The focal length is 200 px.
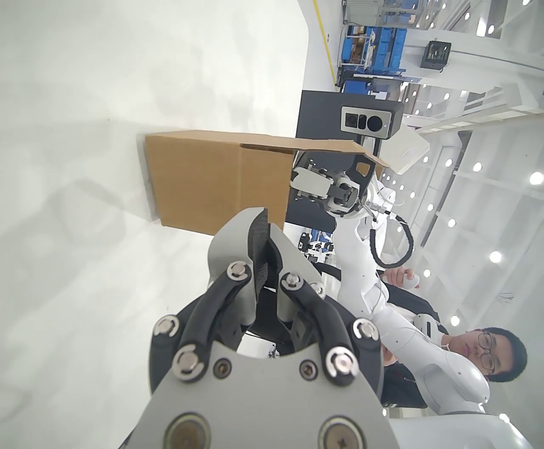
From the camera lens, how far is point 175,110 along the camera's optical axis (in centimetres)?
19.0

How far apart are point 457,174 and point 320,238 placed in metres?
5.095

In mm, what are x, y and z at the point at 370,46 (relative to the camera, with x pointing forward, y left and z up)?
(5367, -2971, 5113)

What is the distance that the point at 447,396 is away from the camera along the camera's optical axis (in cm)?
40.2

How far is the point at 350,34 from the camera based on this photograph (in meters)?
5.387

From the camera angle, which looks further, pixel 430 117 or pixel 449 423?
pixel 430 117

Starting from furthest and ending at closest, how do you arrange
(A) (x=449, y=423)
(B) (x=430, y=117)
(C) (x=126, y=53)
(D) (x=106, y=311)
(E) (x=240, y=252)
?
(B) (x=430, y=117) > (A) (x=449, y=423) > (D) (x=106, y=311) > (C) (x=126, y=53) > (E) (x=240, y=252)

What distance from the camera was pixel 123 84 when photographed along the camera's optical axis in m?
0.141

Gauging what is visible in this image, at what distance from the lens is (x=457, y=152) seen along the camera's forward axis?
6415 mm

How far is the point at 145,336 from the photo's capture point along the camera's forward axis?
21.8 cm

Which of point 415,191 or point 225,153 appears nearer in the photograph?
point 225,153

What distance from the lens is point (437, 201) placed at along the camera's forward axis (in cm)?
691.6

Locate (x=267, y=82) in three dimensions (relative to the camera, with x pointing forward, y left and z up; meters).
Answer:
(0.349, -0.004, 0.254)

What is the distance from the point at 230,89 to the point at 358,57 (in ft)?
25.453

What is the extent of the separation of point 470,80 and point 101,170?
943.4cm

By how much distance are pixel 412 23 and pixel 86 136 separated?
760.6 cm

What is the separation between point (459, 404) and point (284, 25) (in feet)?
2.751

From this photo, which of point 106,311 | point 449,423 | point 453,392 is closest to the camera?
point 106,311

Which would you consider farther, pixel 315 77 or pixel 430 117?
pixel 430 117

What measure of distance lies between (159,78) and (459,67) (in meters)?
9.174

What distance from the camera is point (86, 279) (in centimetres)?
14.8

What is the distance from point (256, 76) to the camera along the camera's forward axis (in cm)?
31.0

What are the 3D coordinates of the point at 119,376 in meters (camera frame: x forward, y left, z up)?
(0.193, 0.148, -0.151)
